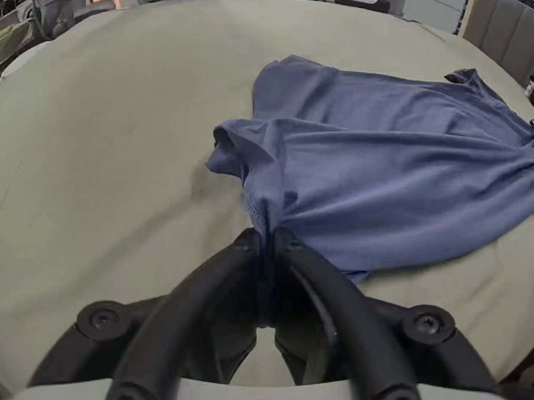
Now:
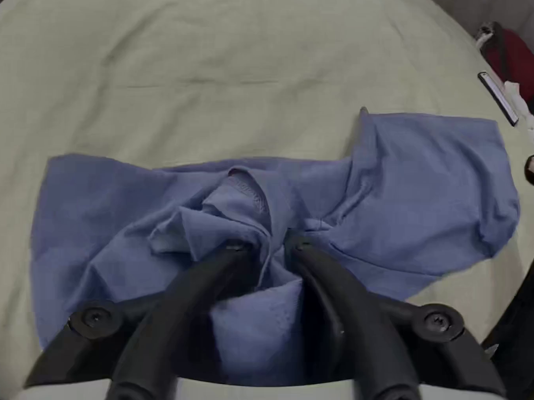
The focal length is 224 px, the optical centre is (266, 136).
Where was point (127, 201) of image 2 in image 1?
[360, 211]
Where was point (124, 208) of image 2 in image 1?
[359, 216]
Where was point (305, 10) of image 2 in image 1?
[404, 73]
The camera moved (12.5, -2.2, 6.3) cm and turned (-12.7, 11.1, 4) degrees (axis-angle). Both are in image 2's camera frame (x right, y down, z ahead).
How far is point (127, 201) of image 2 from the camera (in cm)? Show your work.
In image 1: (360, 211)
Lens distortion: too large to triangulate
Estimated depth ≈ 11.3 cm
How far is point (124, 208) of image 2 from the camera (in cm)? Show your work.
In image 1: (359, 216)
Lens distortion: too large to triangulate
Estimated depth ≈ 11.0 cm
